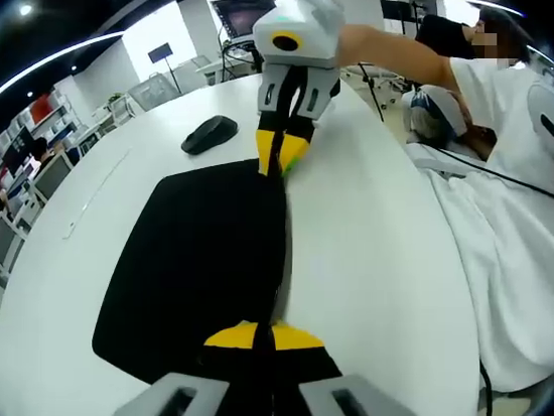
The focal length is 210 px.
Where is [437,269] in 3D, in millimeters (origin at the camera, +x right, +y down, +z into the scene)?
(126, 44, 124)

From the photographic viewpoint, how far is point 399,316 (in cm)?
11.1

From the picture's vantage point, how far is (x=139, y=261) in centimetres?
17.6

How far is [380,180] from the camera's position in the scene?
19.8 cm

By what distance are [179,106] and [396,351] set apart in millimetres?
791

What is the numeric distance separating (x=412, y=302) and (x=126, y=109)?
397.5 cm

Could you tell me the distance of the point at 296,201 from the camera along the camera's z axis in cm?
19.9

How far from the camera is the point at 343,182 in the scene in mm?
205

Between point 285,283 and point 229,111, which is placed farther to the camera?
point 229,111

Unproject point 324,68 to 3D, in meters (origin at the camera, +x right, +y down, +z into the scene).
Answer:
(0.050, -0.142, 0.178)

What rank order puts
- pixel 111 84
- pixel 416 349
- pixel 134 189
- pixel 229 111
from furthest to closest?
pixel 111 84 → pixel 229 111 → pixel 134 189 → pixel 416 349

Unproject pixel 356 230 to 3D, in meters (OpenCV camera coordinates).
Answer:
(0.065, 0.017, 0.165)

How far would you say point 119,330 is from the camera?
5.00 inches

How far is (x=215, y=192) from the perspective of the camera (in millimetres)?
220

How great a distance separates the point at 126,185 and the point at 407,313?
42.4cm

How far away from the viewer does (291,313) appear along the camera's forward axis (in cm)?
13.0

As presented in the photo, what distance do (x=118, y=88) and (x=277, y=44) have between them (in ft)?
19.452

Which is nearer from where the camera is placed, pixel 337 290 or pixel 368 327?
pixel 368 327

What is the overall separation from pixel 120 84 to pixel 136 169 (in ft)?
18.560

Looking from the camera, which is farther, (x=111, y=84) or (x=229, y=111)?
(x=111, y=84)

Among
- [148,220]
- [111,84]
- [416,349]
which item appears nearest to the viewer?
[416,349]

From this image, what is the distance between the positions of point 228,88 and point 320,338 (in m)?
0.717

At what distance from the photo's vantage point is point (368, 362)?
0.096 metres
